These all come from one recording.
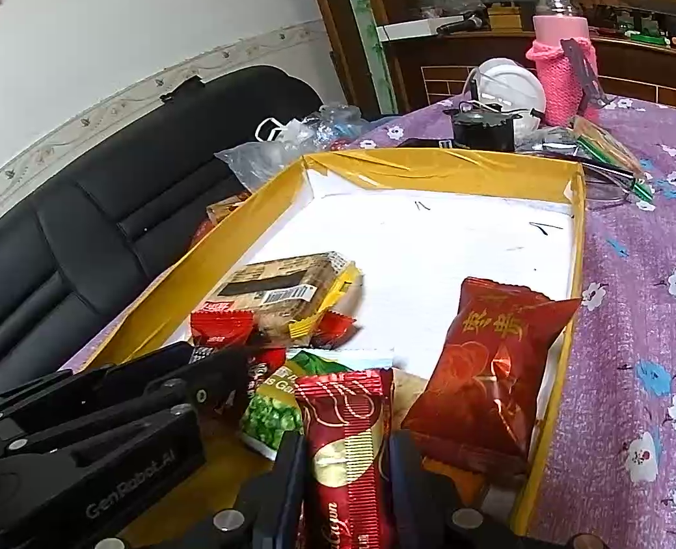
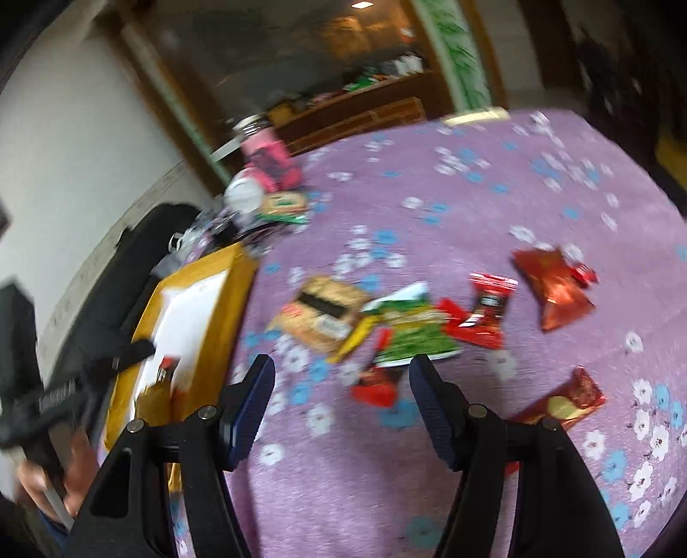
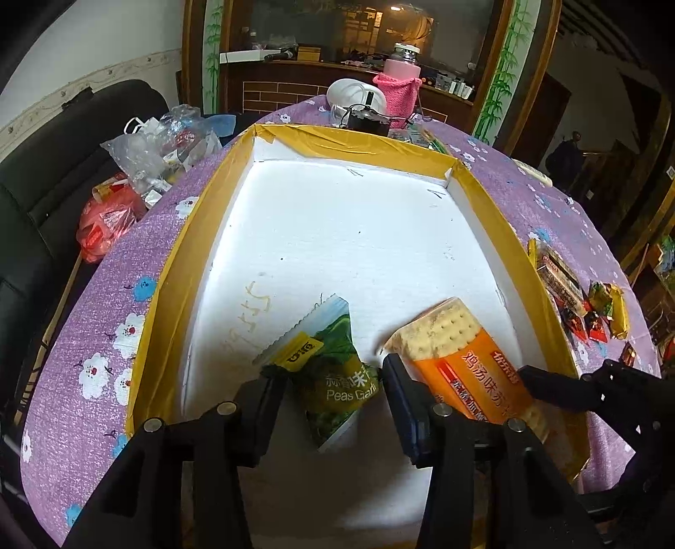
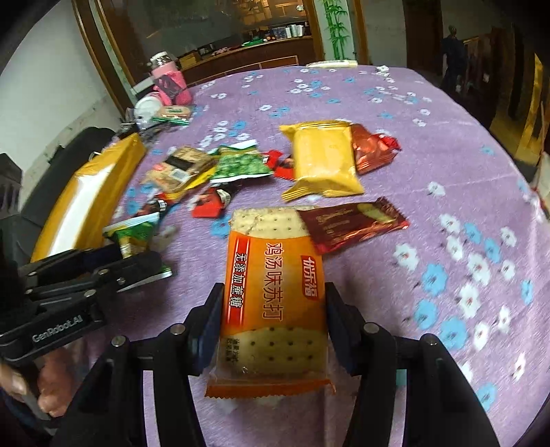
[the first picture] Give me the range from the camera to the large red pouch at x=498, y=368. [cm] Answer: approx. 11.8 centimeters
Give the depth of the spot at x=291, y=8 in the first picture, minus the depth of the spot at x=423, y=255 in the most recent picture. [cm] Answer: 136.0 centimeters
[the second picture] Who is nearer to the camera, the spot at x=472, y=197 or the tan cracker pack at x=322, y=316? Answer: the tan cracker pack at x=322, y=316
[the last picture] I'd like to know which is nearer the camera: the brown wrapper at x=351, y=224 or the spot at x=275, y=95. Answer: the brown wrapper at x=351, y=224
